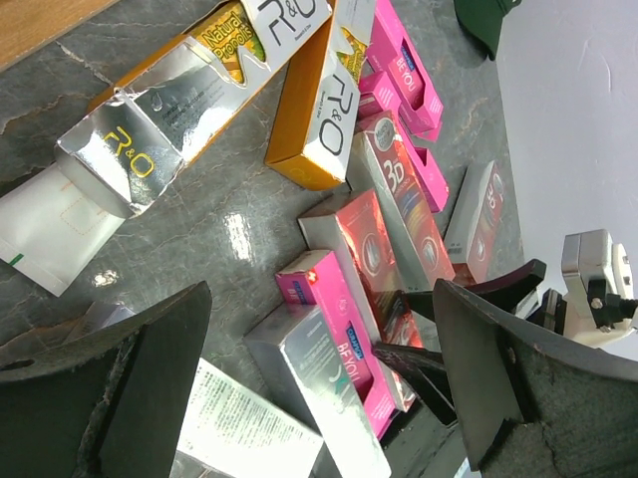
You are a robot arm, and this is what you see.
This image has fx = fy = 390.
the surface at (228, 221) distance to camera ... 27 cm.
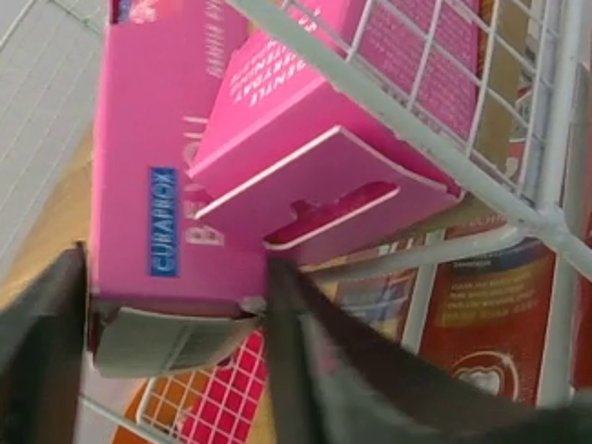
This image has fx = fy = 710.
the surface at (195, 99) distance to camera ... 14 cm.
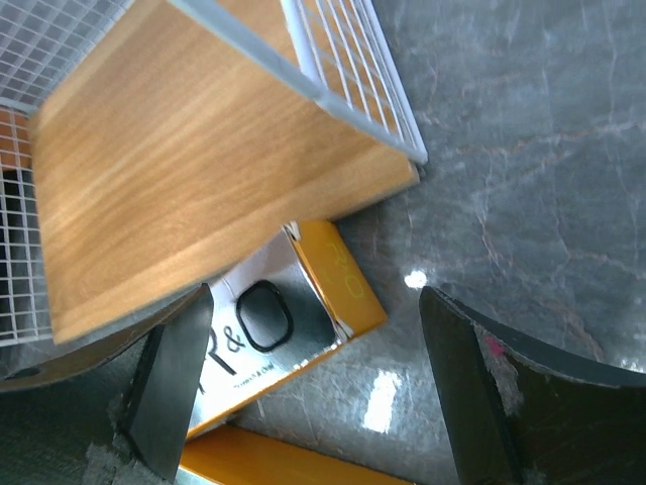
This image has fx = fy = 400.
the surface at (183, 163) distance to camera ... 22 cm.
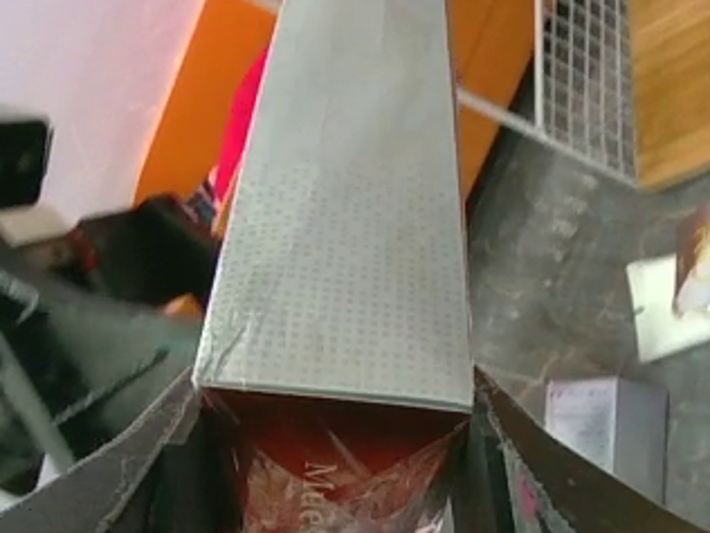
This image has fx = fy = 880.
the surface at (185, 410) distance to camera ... 12 cm.
